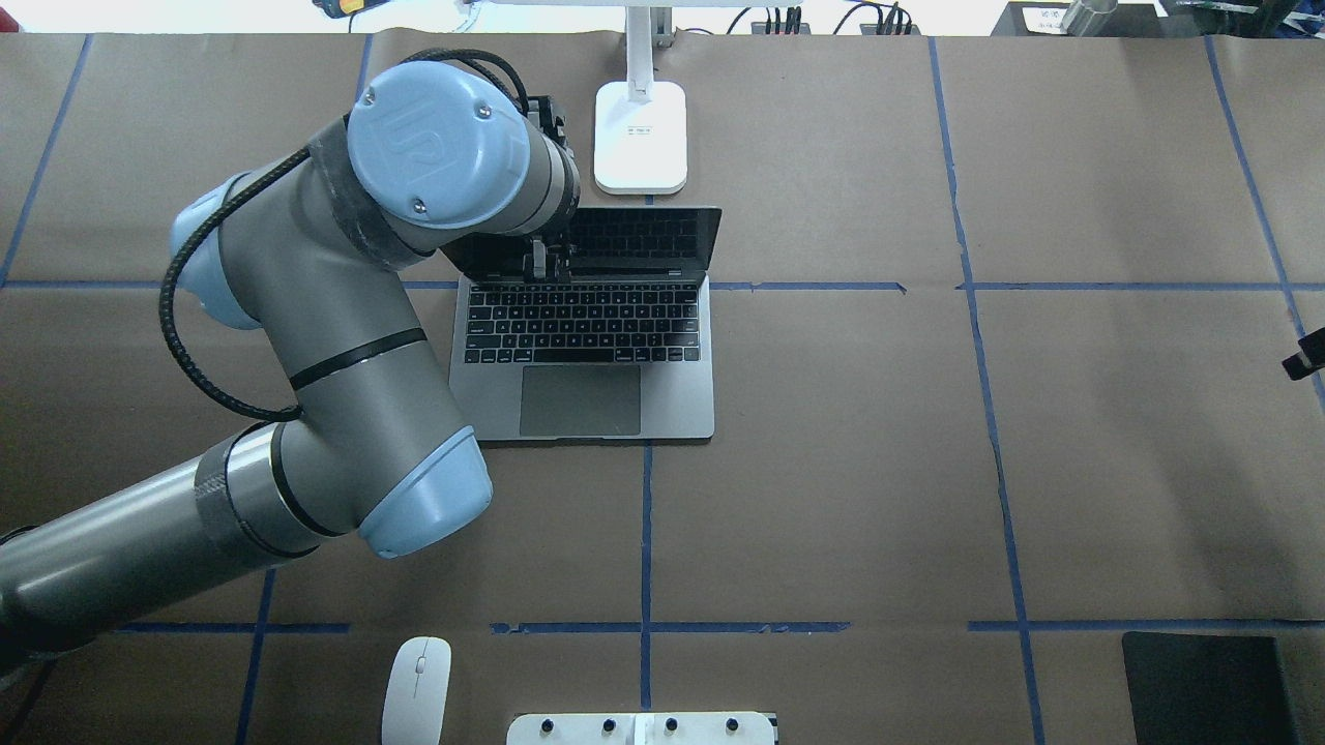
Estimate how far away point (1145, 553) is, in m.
0.79
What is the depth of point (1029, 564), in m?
0.79
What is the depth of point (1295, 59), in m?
1.03
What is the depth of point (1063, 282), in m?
0.90
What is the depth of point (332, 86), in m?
1.00
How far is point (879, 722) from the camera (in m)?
0.73
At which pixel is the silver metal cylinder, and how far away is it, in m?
(1083, 18), 1.076 m
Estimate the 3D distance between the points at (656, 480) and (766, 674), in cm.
23.0
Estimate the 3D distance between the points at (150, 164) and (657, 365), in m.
0.72
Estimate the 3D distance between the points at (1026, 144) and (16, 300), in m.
1.30
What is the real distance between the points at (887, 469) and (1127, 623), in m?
0.29
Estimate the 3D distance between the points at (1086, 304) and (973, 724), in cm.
51.4
